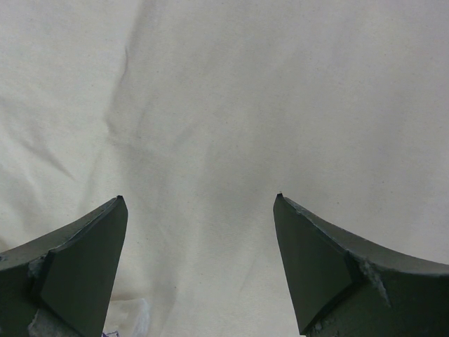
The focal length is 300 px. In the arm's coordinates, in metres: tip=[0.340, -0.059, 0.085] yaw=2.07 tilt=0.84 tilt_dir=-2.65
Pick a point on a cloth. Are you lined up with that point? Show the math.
Cloth: pixel (196, 105)
Where the gripper would land, going straight down: (199, 187)
Error right in the picture ≈ -0.002 m
Error up in the picture ≈ 0.060 m
Picture right, in the arm's axes = (cos(yaw), sin(yaw)) = (cos(2.07), sin(2.07)) = (-0.479, 0.878)
Picture up, in the arm's axes = (-sin(yaw), cos(yaw)) = (-0.878, -0.479)
Move = error right × picture right + error up × picture up = -0.002 × (-0.479, 0.878) + 0.060 × (-0.878, -0.479) = (-0.052, -0.030) m
New position = tip + move = (0.340, -0.059) + (-0.052, -0.030) = (0.288, -0.089) m
Length of the move = √((-0.052)² + (-0.030)²) = 0.060 m
Lined up (within 0.02 m)? 0.060 ≥ 0.02, so no
